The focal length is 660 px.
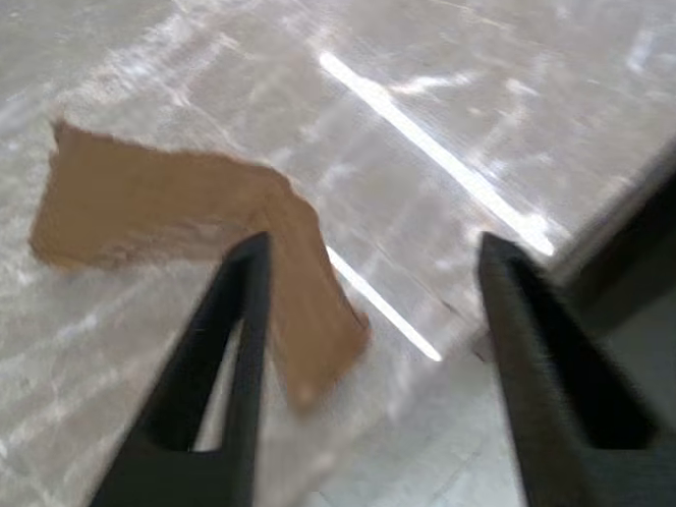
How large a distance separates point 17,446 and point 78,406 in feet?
0.086

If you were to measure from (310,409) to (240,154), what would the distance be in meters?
0.132

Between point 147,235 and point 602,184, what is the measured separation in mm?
220

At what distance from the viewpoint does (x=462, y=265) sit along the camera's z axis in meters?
0.306

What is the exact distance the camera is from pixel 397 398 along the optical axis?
0.889ft

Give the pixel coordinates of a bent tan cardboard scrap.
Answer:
[146, 199]

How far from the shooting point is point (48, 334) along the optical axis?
0.273 m

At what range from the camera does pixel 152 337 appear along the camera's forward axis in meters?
0.276

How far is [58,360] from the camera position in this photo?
0.268 metres

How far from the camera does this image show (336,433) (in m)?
0.263

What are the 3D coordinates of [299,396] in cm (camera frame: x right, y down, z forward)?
(-1.6, 5.8, 26.9)

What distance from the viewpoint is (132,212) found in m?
0.300

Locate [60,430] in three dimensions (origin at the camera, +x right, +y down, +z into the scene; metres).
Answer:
(-0.108, 0.069, 0.254)

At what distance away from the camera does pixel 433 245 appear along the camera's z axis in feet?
1.016
